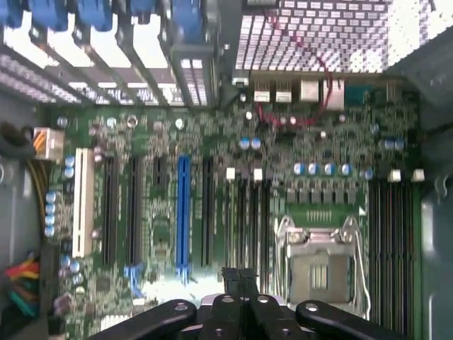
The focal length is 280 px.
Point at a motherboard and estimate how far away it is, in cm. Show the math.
Location: (164, 197)
Endpoints: (46, 219), (370, 195)
Size in pixels = sqrt((370 - 46)**2 + (219 - 195)**2) = 325 px
Actual size ~ 27.4 cm
Distance = focal length * actual size / size in pixels = 280 * 27.4 / 325 = 23.6 cm
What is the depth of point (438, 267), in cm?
22.6
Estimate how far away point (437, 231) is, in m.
0.229
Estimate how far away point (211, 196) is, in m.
0.237
